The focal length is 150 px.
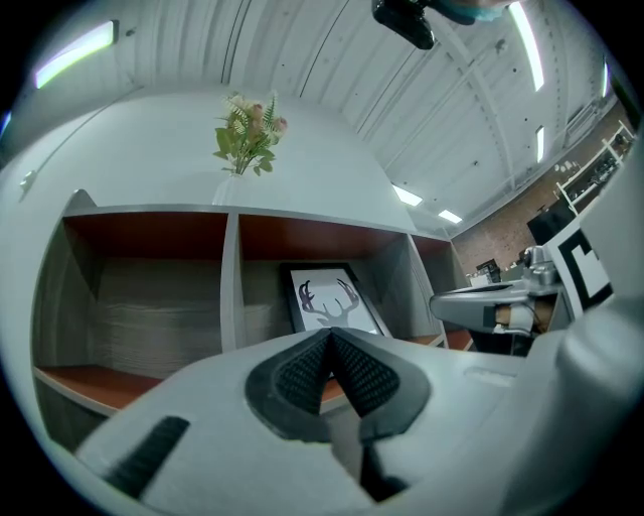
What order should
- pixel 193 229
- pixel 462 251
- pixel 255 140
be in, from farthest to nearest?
pixel 462 251 → pixel 255 140 → pixel 193 229

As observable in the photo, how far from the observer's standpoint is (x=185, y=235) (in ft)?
0.518

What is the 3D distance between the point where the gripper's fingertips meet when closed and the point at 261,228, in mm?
149

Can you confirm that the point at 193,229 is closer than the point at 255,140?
Yes

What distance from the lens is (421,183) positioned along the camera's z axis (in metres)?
2.132

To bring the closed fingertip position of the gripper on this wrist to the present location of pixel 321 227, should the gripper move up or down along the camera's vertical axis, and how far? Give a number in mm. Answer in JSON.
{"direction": "up", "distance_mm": 94}

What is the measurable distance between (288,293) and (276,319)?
53 mm

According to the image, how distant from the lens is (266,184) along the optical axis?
0.357m

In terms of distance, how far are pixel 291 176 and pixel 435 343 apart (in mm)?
510

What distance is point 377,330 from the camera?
0.230 m

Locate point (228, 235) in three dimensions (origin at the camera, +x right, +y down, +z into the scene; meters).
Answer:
(-0.099, -0.021, 0.139)

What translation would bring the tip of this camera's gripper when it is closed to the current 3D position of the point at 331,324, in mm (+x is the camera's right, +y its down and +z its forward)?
(1, 49, 107)

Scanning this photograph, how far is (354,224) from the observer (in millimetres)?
224

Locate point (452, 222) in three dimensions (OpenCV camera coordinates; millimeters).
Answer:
(3386, -904, 3340)

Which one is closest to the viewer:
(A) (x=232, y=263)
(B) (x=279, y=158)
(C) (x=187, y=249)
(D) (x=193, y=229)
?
(A) (x=232, y=263)

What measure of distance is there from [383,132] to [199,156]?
1.835 meters

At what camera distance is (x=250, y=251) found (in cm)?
23.4

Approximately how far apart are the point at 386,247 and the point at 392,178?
218.0 centimetres

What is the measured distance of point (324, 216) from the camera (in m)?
0.204

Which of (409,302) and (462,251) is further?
(462,251)

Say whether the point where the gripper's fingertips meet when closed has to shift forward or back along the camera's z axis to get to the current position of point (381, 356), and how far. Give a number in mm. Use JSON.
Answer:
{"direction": "back", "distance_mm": 44}

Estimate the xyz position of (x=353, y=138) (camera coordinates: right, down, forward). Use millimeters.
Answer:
(180, -760, 834)

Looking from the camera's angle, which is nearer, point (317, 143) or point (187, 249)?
point (187, 249)

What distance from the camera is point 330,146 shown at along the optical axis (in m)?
0.626

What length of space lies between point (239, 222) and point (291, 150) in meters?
0.464

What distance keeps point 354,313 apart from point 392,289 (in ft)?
0.403

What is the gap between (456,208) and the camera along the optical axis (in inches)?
110.32
